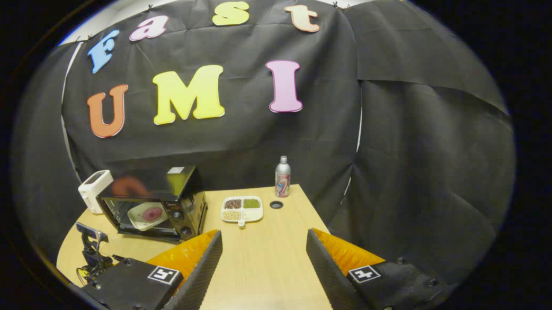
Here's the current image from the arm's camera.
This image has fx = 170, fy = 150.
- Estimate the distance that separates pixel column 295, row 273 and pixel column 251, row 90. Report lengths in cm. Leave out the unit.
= 83.0
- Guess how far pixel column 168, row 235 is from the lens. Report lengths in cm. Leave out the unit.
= 41.1
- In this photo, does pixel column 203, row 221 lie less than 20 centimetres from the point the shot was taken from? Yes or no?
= No
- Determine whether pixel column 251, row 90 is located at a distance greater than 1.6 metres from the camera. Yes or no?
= No
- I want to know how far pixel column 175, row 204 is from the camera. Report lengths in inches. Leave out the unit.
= 14.3
